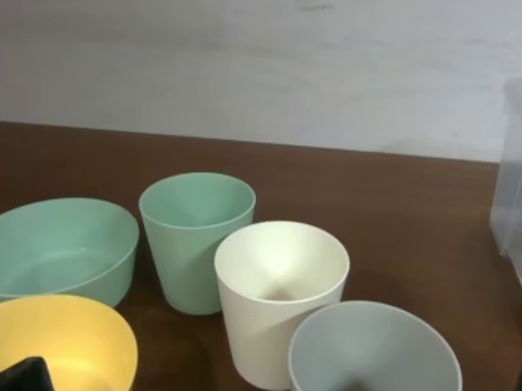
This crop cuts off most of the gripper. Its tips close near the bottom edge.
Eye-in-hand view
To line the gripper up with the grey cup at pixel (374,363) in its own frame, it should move 4.5 cm to the right and 11.6 cm down.
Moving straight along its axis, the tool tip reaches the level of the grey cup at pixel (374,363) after 12.7 cm.
